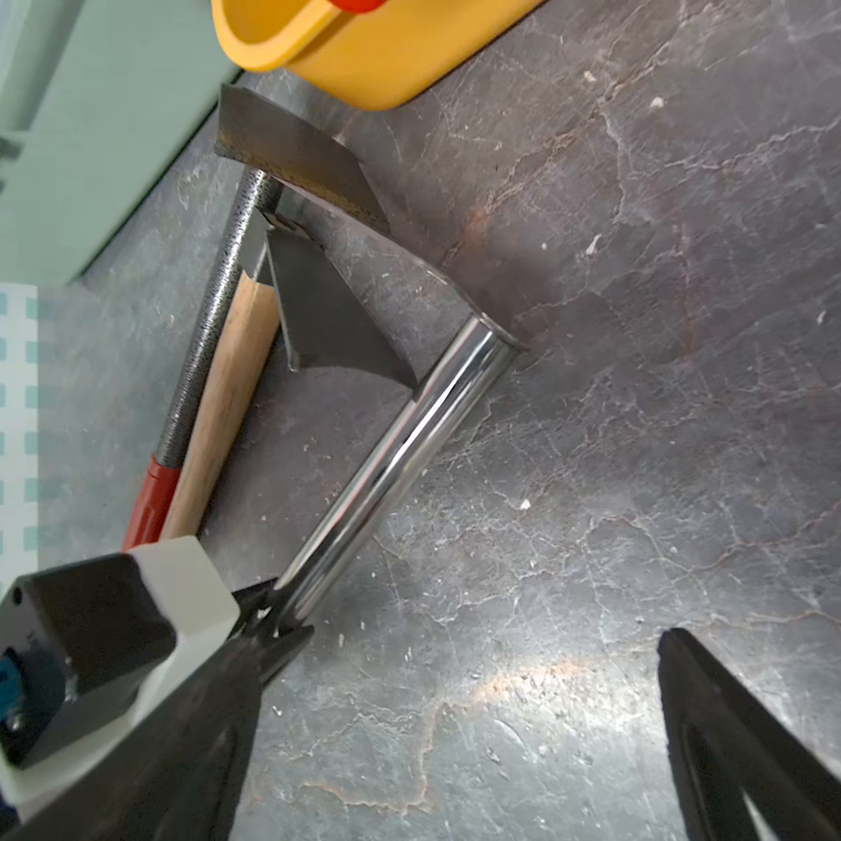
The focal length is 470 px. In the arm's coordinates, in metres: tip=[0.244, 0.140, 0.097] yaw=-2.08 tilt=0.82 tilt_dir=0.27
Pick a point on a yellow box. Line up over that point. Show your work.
Yellow box: pixel (369, 57)
Spot straight below the gripper: (609, 580)
Gap right in the picture ≈ -0.071 m
Gap up in the picture ≈ 0.185 m
Picture right, in the arm's axes = (cos(yaw), sin(yaw)) = (cos(-2.08), sin(-2.08)) = (-0.487, -0.873)
Picture up, in the arm's axes = (-sin(yaw), cos(yaw)) = (0.873, -0.487)
Move = gap right × picture right + gap up × picture up = -0.071 × (-0.487, -0.873) + 0.185 × (0.873, -0.487) = (0.196, -0.028) m
Target = tip + move = (0.244, 0.140) + (0.196, -0.028) = (0.440, 0.112) m
Distance to move = √(0.196² + (-0.028)²) = 0.198 m
Already lined up (within 0.02 m)? 0.198 ≥ 0.02, so no
